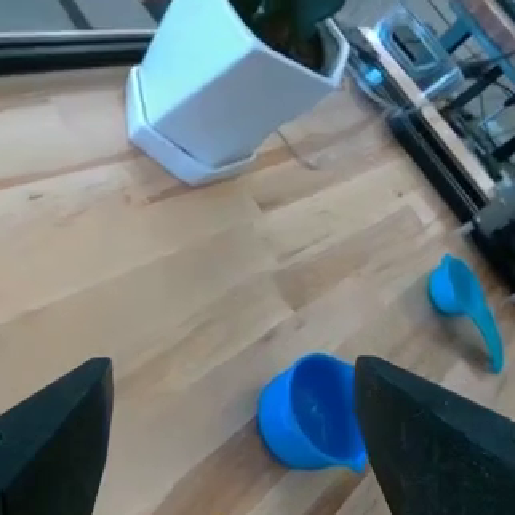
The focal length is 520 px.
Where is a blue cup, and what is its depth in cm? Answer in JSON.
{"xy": [307, 399], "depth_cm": 39.1}
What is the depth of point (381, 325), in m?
0.491
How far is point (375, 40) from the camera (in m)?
0.730
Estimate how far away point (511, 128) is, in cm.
264.1
